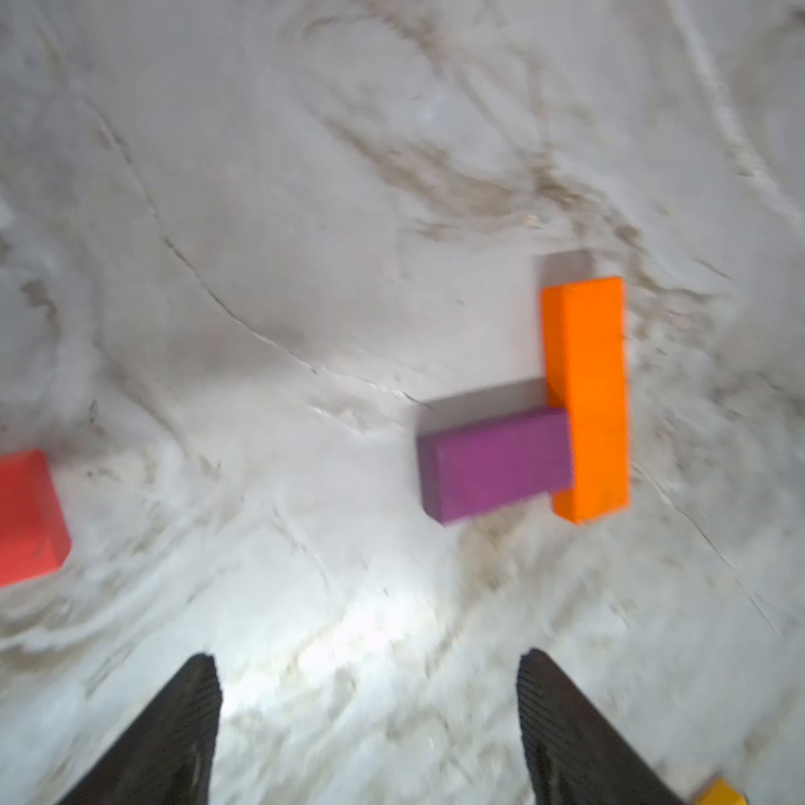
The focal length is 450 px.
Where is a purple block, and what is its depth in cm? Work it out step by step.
Position in the image: (487, 465)
Endpoints: (487, 422), (505, 505)
Apparent size = √((505 − 487)² + (505 − 422)²) = 85 px
Physical size ≈ 2.8 cm
Depth = focal length × physical size / apparent size = 450 × 2.8 / 85 = 14.8 cm
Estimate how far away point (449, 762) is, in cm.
18.6
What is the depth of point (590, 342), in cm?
16.0
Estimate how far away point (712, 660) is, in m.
0.239
